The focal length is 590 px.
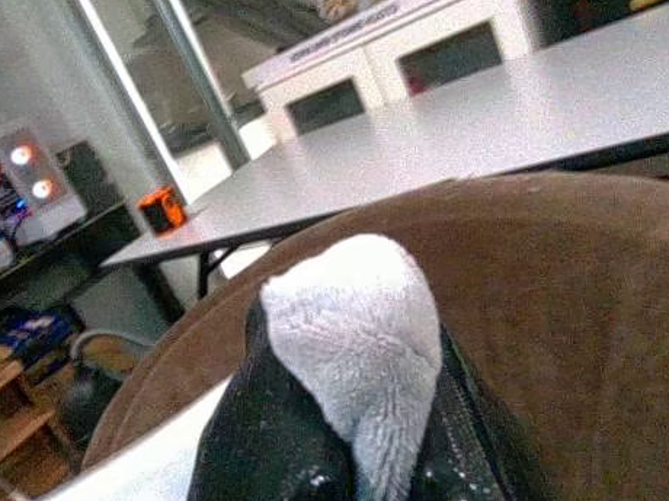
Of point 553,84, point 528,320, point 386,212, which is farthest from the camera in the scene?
point 553,84

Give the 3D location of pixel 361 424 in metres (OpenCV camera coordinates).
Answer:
(0.003, 0.018, 0.062)

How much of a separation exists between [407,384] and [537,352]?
516mm

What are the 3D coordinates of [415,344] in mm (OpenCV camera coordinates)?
(9, 11, 66)

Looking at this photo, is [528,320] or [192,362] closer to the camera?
[528,320]

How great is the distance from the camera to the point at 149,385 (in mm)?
745

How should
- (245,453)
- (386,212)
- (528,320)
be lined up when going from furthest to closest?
(386,212) → (528,320) → (245,453)

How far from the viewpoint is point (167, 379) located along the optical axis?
745mm

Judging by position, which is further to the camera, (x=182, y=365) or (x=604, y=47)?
(x=604, y=47)

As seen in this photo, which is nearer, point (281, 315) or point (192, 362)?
point (281, 315)

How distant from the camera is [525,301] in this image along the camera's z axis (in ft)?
1.809

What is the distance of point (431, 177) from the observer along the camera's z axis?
784 millimetres

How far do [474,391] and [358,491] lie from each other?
0.057 feet

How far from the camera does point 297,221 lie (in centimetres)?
88.0

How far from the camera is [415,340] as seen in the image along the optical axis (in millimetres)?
66

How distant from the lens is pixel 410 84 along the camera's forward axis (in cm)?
139.7

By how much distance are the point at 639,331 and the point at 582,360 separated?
0.199 feet

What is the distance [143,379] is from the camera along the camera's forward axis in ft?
2.472

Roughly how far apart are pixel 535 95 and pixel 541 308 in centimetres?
48.0

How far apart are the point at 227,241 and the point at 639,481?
2.276ft

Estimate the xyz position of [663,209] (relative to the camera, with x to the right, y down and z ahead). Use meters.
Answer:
(0.264, -0.033, 0.488)

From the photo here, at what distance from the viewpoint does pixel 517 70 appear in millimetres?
1128

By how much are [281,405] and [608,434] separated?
0.508m
